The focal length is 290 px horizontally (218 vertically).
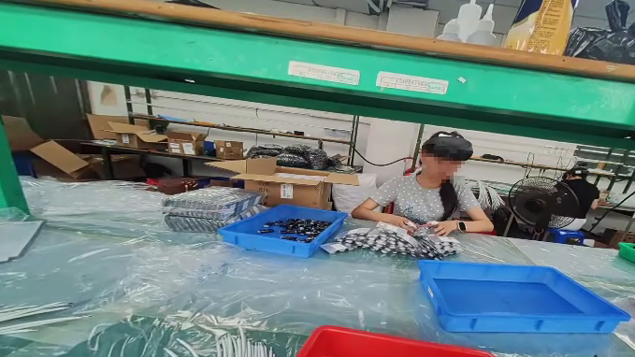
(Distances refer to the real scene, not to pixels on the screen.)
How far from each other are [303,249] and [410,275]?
11.04 inches

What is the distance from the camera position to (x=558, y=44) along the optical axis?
29.0cm

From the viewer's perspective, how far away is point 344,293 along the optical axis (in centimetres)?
54.3

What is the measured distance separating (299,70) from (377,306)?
50.0 centimetres

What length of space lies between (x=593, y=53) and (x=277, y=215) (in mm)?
986

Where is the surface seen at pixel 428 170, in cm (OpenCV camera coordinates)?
(43.3, -4.7, 111.0)

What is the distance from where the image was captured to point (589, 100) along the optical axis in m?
0.272

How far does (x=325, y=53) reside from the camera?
13.53 inches

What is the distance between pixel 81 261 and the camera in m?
0.716

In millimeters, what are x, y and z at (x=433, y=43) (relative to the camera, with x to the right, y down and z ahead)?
(114, -171, 297)

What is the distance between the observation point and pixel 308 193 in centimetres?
121.0

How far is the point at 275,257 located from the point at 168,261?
0.220m

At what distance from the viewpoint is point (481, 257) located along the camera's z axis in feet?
2.473

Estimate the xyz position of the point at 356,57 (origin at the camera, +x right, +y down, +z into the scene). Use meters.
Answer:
(0.045, -0.163, 0.335)

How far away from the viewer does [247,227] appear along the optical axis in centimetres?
88.7

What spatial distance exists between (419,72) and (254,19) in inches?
6.72

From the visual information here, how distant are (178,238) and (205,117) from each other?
10.273ft

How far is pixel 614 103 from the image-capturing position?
26.4cm
